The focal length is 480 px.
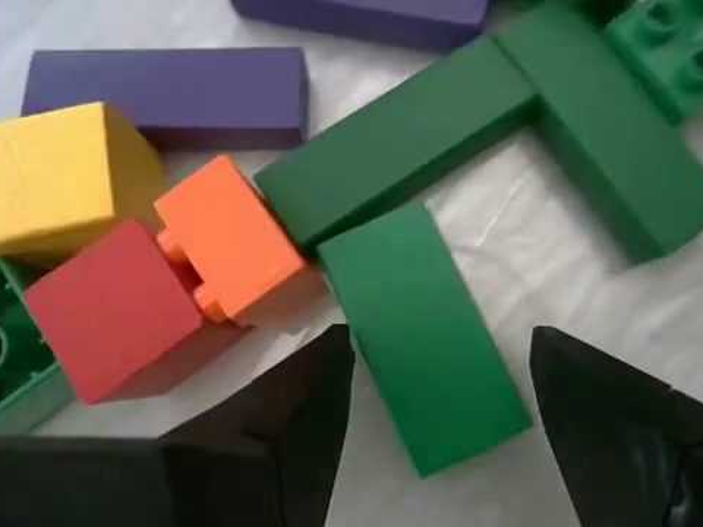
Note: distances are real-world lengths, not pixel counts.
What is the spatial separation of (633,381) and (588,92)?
8.3 cm

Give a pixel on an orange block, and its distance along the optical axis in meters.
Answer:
(229, 239), 0.105 meters

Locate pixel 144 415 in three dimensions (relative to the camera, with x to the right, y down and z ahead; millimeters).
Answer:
(-56, 41, 132)

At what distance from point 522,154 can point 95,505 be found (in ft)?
0.43

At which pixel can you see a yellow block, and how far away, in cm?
(19,179), 11.6 cm

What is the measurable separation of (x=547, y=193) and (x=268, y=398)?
0.10 m

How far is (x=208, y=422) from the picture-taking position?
0.214 feet

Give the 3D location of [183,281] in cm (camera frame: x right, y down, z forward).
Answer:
(-3.7, 0.4, 10.8)

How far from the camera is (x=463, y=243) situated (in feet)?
0.44

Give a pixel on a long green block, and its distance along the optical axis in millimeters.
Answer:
[422,340], 114 millimeters

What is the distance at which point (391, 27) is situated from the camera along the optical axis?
13.6 cm

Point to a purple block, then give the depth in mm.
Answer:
(170, 95), 134 mm

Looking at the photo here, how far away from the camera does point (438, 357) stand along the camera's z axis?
113 millimetres

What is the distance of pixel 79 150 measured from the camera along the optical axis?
0.12 metres

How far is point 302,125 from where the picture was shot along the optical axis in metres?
0.13

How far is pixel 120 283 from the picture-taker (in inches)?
4.22

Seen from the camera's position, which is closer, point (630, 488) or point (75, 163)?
point (630, 488)

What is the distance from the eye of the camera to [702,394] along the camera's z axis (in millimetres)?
119

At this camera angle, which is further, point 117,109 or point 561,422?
point 117,109

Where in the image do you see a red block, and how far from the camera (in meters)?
(113, 309), 0.106 meters

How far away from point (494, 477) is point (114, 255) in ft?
0.35

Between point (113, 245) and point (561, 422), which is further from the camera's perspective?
point (113, 245)
